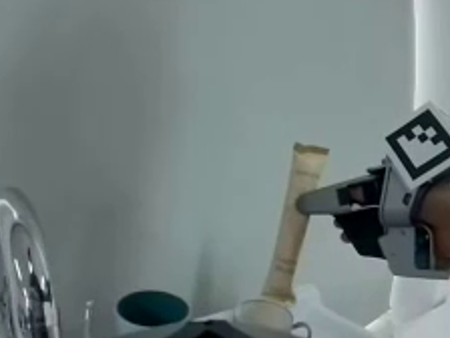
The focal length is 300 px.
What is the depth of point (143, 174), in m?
0.494
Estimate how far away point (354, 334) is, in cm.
43.9
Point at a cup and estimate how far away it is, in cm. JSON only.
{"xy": [145, 308], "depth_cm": 31.0}
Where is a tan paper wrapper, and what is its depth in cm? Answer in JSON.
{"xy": [310, 159], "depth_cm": 36.4}
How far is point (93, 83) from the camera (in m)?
0.434
